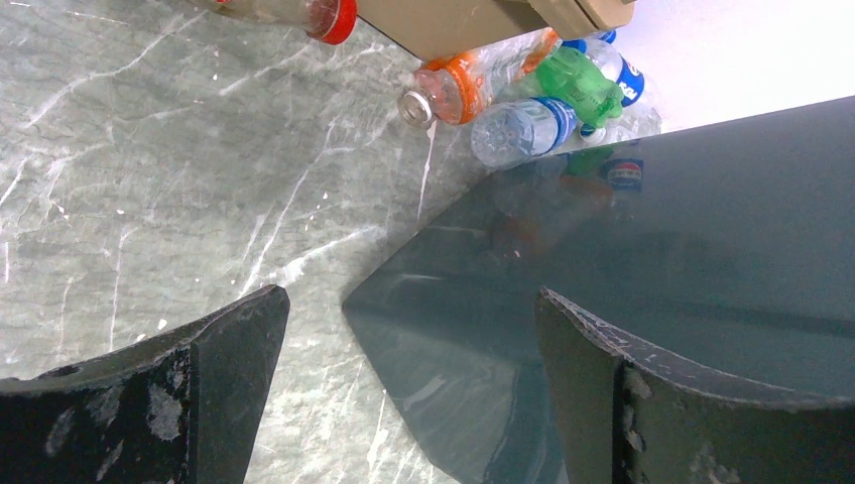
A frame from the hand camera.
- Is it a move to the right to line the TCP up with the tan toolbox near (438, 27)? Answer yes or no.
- Yes
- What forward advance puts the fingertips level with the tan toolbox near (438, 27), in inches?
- Estimated 10.7 inches.
